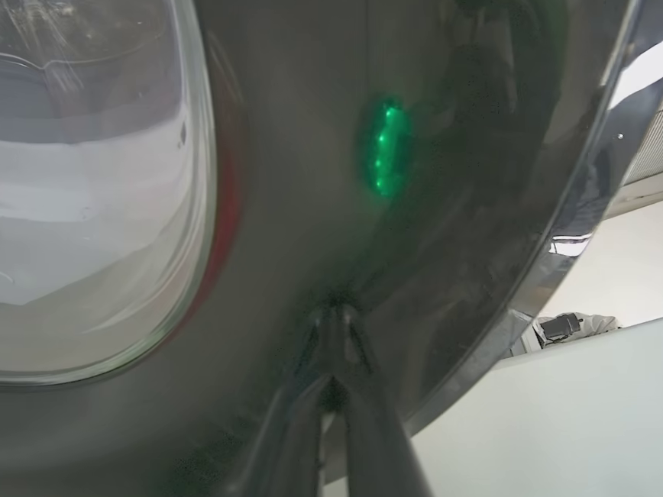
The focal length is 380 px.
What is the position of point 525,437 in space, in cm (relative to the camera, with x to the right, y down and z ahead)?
(61.2, 60.0, 114.3)

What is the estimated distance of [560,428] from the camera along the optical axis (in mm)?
1111

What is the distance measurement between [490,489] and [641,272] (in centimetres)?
147.0

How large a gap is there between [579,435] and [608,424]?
0.295ft

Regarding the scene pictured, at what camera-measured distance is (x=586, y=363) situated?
44.18 inches

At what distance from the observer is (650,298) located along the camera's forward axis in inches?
70.52

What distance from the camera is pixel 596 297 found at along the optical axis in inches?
74.77

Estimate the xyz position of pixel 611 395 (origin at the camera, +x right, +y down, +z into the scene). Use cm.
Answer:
(84.7, 44.5, 107.7)

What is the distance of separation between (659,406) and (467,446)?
572mm

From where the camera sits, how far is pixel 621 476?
3.353ft

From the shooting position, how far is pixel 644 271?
6.077 ft

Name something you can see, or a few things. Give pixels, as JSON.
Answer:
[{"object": "glass bowl", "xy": [24, 195]}]

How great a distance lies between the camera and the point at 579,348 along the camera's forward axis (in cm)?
113.5

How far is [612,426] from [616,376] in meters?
0.146

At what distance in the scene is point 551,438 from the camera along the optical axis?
1115 mm

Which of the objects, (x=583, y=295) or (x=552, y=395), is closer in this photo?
(x=552, y=395)
